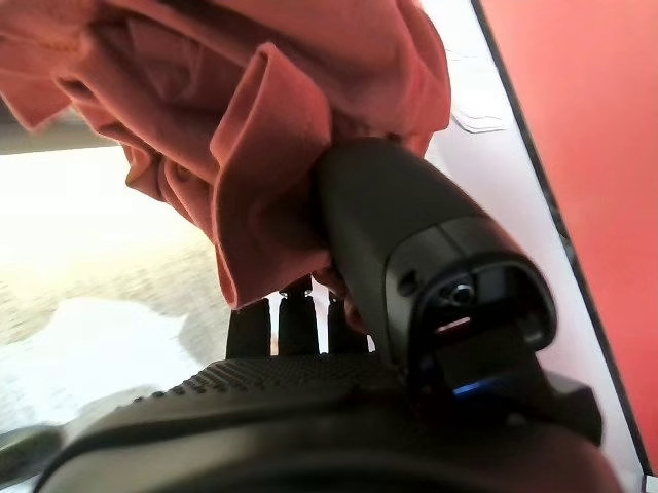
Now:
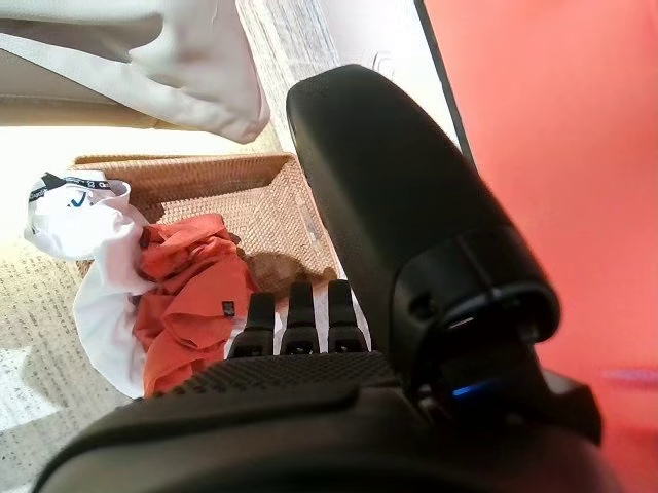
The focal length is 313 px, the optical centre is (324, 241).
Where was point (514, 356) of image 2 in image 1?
on the gripper
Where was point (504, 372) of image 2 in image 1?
on the gripper
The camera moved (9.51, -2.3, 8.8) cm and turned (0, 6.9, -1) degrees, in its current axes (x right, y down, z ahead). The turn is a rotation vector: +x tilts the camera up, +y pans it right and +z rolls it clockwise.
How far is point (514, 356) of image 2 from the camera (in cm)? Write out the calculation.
Same point in image 1: it moves with the camera, so can't triangulate
Depth by eye: about 5.1 cm
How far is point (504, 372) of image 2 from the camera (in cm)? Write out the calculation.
Same point in image 1: it moves with the camera, so can't triangulate
Depth by eye: about 5.0 cm
